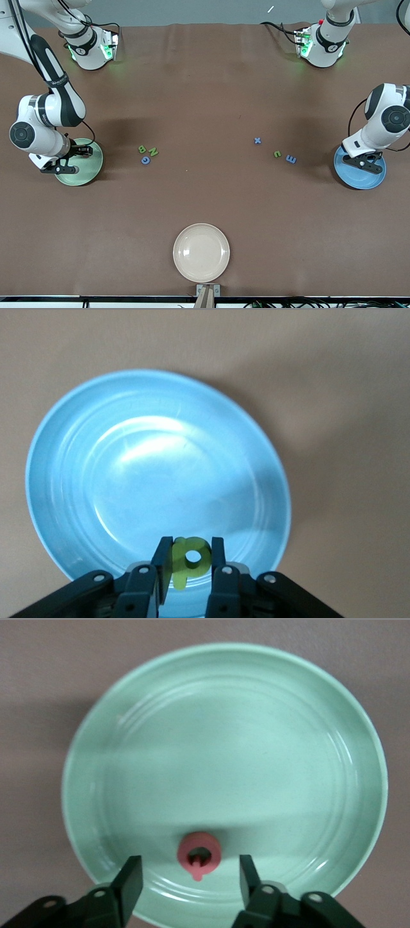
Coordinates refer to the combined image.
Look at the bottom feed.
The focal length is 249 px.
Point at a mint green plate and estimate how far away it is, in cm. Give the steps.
Position in the image: (224, 703)
Edge pixels: (65, 829), (379, 737)
Size in the image = √((379 - 65)² + (829 - 737)²) = 327 px
Physical size ≈ 18.9 cm
Distance = focal length · physical size / size in the image = 249 · 18.9 / 327 = 14.4 cm
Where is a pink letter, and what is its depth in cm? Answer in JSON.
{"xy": [200, 855], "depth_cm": 18.2}
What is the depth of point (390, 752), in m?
0.165
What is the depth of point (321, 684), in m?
0.131
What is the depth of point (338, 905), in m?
0.099
